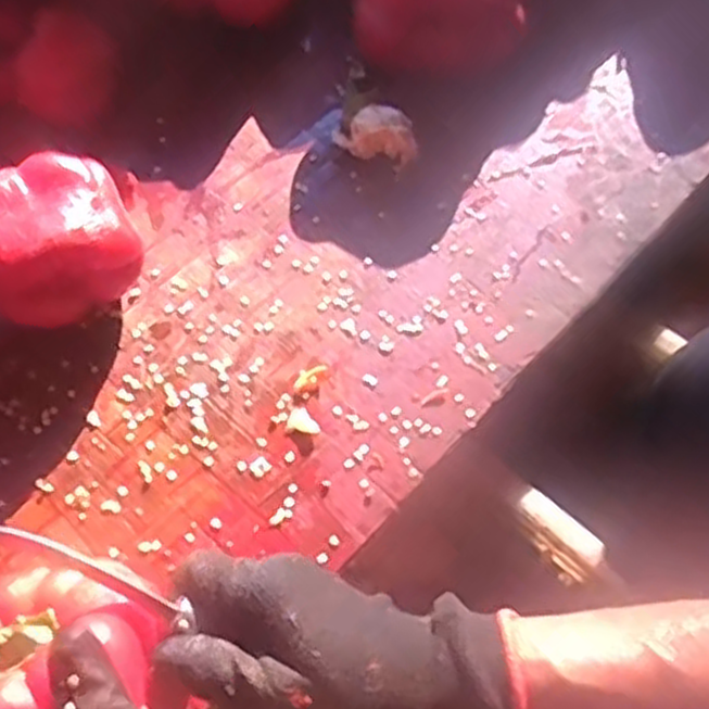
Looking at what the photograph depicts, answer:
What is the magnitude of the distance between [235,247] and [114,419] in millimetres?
127

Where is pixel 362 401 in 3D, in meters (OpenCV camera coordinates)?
(0.004, 0.026, 0.477)

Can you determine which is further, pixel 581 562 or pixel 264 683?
pixel 581 562

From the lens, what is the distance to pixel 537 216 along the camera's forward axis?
21.17 inches

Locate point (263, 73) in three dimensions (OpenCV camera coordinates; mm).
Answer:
(-62, -193, 593)

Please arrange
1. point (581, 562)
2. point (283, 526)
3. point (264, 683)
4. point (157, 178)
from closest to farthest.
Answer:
point (264, 683), point (283, 526), point (581, 562), point (157, 178)

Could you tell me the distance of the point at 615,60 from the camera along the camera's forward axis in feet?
1.973

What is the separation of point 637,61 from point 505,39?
0.347 ft

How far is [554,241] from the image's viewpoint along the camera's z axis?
0.531 meters

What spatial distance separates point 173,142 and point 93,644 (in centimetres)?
35.3

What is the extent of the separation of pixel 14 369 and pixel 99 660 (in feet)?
0.726

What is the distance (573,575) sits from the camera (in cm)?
51.3

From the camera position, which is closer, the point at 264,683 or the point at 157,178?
the point at 264,683

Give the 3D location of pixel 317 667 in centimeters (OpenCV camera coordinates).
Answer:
(-1.4, 11.7, 32.7)

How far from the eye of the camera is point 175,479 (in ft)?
1.487

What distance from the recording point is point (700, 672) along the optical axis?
12.75 inches

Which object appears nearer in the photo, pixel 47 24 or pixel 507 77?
pixel 47 24

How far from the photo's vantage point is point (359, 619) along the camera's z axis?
0.337m

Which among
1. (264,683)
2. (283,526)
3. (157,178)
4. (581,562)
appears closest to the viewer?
(264,683)

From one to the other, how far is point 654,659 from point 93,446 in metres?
0.290

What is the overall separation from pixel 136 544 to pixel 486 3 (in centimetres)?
38.3

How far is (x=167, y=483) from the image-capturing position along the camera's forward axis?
45.2 centimetres

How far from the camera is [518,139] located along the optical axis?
0.571 meters
